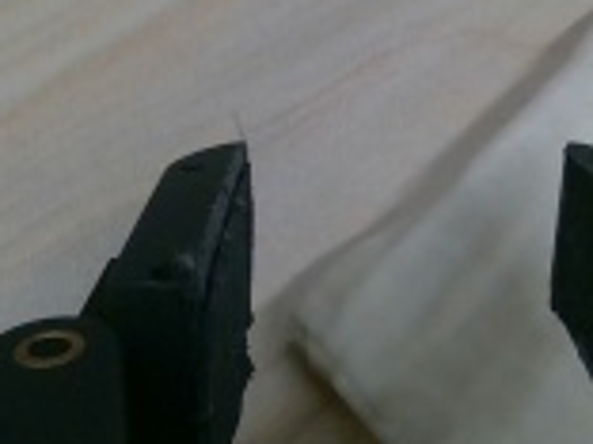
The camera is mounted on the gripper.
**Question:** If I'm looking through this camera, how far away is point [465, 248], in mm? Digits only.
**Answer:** 130

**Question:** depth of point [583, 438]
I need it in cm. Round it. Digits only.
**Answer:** 12

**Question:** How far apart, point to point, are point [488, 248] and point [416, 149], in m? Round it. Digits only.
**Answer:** 0.02

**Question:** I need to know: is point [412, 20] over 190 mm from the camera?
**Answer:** nope

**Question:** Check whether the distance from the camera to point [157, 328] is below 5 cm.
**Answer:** nope

